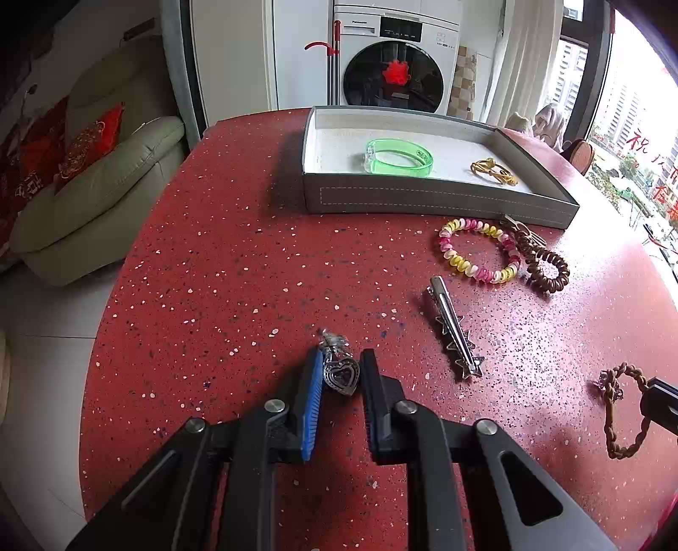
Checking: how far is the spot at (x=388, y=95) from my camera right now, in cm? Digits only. 99.0
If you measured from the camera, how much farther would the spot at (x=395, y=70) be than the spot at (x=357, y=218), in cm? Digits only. 68.0
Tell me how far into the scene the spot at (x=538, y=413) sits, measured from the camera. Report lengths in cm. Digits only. 10.9
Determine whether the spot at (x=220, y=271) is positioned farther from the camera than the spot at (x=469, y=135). no
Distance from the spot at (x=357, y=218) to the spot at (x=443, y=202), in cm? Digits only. 7.2
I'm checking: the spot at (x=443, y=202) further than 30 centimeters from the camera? no
